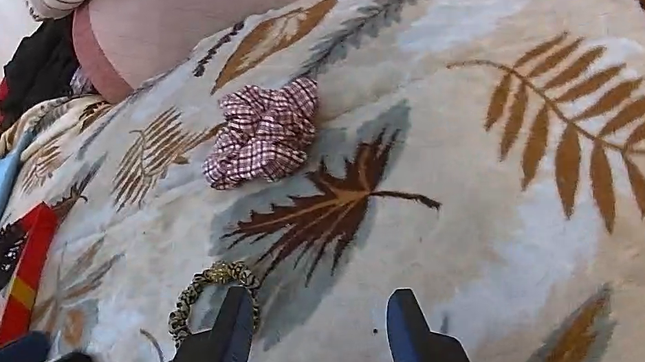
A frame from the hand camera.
So how far away from us is the pink striped scrunchie in this picture (meters)? Answer in JSON.
Answer: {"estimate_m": 0.274}
Quick check: width of the pink striped scrunchie (meters)? Answer in JSON.
Answer: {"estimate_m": 0.072}
